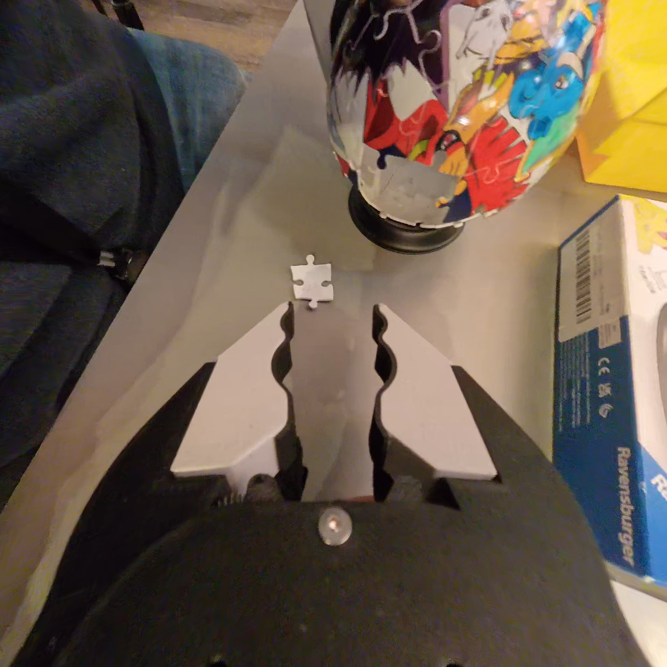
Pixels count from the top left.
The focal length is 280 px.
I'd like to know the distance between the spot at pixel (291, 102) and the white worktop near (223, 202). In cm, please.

12.9 centimetres

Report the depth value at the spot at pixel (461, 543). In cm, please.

4.7 centimetres

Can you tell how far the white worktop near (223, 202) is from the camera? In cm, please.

21.6 centimetres

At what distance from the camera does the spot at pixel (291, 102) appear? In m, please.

0.259 metres

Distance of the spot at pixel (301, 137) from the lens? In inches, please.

9.6 inches

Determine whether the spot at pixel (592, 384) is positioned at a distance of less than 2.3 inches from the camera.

no

